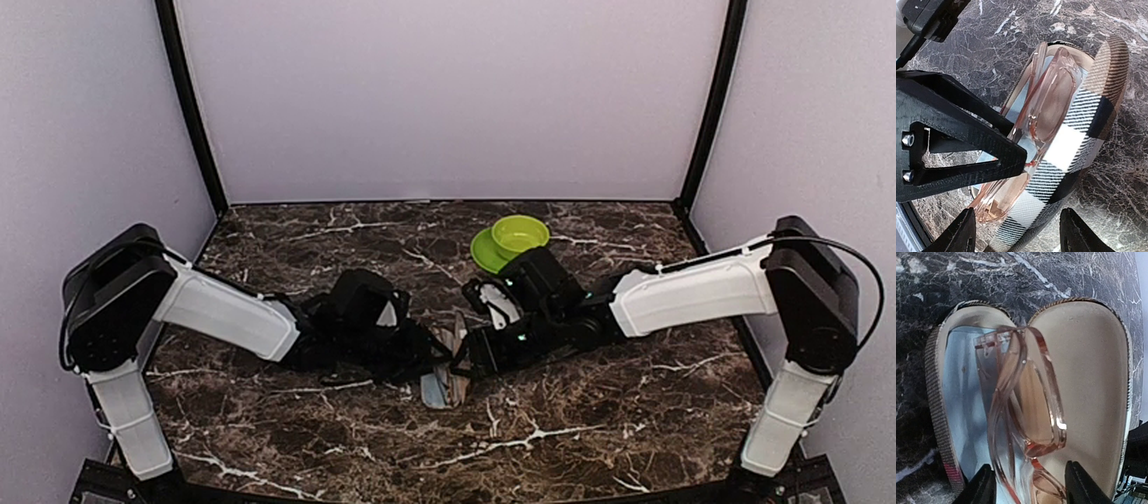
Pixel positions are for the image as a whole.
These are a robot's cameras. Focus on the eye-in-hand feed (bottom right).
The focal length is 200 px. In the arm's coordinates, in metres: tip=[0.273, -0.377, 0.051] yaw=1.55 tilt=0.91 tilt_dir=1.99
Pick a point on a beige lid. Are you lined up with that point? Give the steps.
Beige lid: pixel (1094, 372)
Where the gripper would land if lowered straight down: (986, 449)
Gap right in the picture ≈ 0.026 m
Gap up in the picture ≈ 0.051 m
Picture right, in the arm's axes = (cos(yaw), sin(yaw)) = (cos(1.55), sin(1.55)) = (0.021, 1.000)
Picture up, in the arm's axes = (-sin(yaw), cos(yaw)) = (-1.000, 0.021)
Move = gap right × picture right + gap up × picture up = 0.026 × (0.021, 1.000) + 0.051 × (-1.000, 0.021) = (-0.050, 0.027) m
New position = tip + move = (0.273, -0.377) + (-0.050, 0.027) = (0.223, -0.350) m
Distance to move = √((-0.050)² + 0.027²) = 0.057 m
Lined up (within 0.02 m)? 0.057 ≥ 0.02, so no
